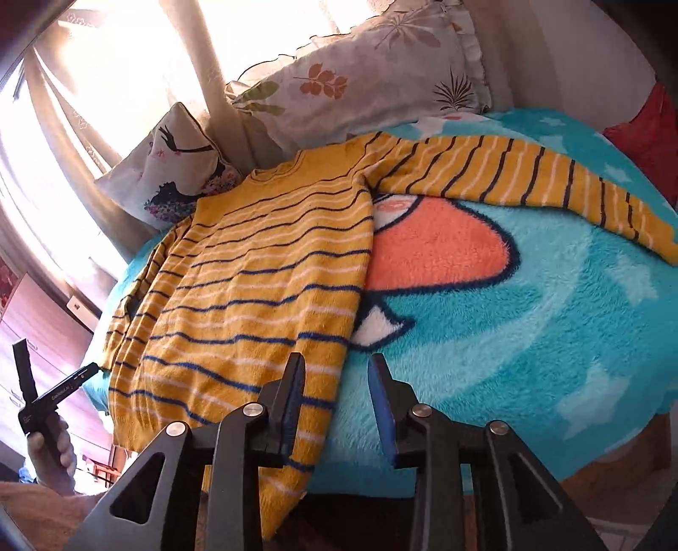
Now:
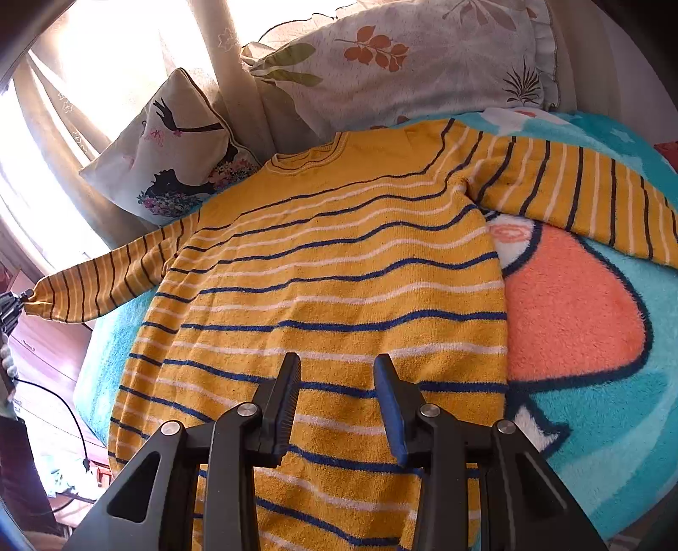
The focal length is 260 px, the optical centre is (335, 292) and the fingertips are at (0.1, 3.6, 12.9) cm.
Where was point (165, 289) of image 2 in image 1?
[166, 267]
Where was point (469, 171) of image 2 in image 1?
[370, 167]
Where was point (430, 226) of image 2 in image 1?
[338, 208]
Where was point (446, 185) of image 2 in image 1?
[353, 180]
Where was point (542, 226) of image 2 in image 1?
[422, 198]
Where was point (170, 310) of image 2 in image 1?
[169, 281]
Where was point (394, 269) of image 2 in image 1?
[306, 233]
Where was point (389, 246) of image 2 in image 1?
[307, 222]
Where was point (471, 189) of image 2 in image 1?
[369, 180]
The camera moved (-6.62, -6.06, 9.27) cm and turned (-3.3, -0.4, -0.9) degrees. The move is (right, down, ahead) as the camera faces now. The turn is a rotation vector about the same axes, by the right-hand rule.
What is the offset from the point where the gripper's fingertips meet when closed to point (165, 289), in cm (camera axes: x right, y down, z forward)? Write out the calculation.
In image 1: (166, 267)
Lens distortion: too large to triangulate
Estimated depth ≈ 26.8 cm
Right of the camera ≈ -20.7 cm
Down from the camera ≈ -0.4 cm
From the fingertips = (right, down, depth) - fingertips = (-20.7, -0.4, 26.8) - (0.1, 3.6, 12.9) = (-20.8, -4.0, 13.9) cm
Is that point where the fingertips would close? no
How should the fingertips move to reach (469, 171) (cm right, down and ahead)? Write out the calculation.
In image 1: (370, 167)
Lens distortion: too large to triangulate
Estimated depth ≈ 17.9 cm
Right of the camera ≈ 11.2 cm
Down from the camera ≈ -10.1 cm
From the fingertips = (right, down, depth) - fingertips = (11.2, -10.1, 17.9) - (0.1, 3.6, 12.9) = (11.1, -13.7, 5.0) cm
Is that point where the fingertips would close? no
